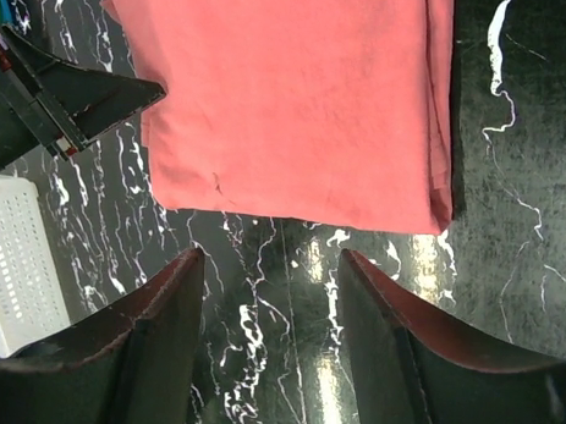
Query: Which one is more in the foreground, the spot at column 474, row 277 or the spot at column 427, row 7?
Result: The spot at column 427, row 7
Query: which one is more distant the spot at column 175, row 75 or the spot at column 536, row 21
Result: The spot at column 175, row 75
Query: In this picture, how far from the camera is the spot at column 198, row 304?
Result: Roughly 14.2 cm
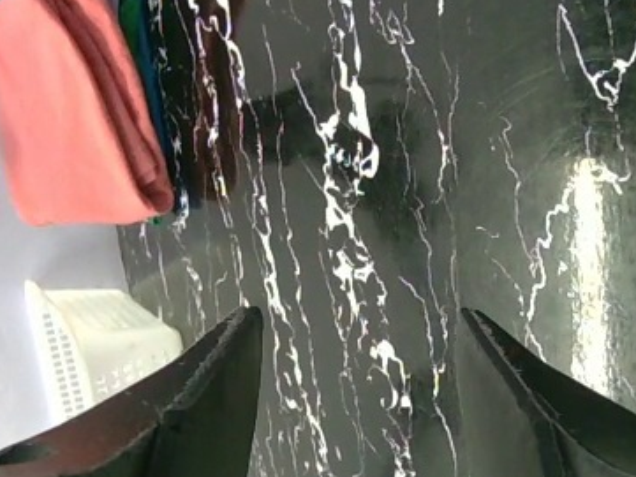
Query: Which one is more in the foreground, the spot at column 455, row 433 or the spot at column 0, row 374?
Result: The spot at column 455, row 433
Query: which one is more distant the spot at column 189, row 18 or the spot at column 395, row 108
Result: The spot at column 189, row 18
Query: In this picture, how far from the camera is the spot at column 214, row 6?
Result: Roughly 47.1 cm
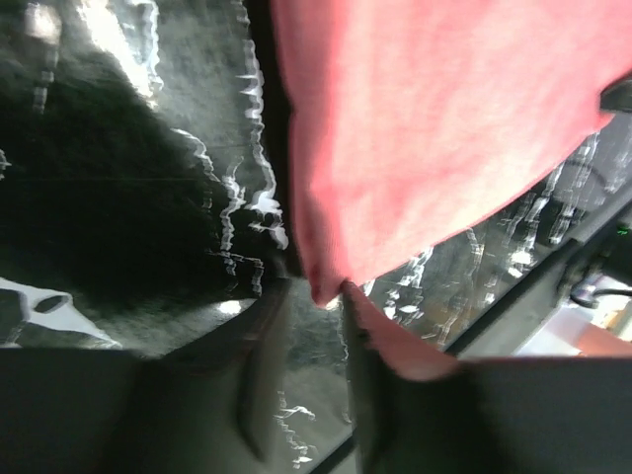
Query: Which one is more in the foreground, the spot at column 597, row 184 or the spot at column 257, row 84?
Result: The spot at column 257, row 84
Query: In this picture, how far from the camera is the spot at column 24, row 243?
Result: Roughly 8.9 cm
